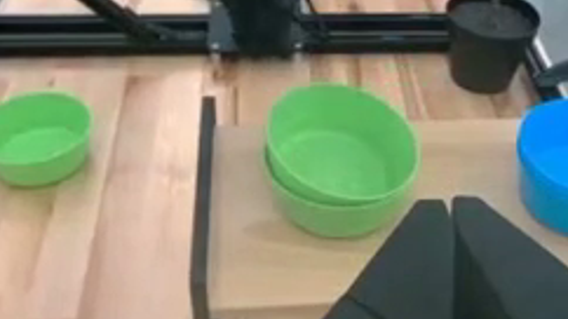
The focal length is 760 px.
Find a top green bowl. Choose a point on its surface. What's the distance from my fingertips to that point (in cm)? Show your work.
Where the fingertips would meet: pixel (452, 230), depth ~ 10.9 cm
Top green bowl: pixel (341, 139), depth ~ 63.2 cm
Ahead = object depth - fingertip depth = 63.2 - 10.9 = 52.3 cm
Right of the fingertips ~ -4.1 cm
Down from the fingertips ~ 1.4 cm
Distance = sqrt(ahead**2 + right**2 + down**2) = sqrt(52.3**2 + (-4.1)**2 + 1.4**2) = 52.5 cm
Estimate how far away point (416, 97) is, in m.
0.964
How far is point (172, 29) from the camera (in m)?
0.996
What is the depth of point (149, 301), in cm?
68.5
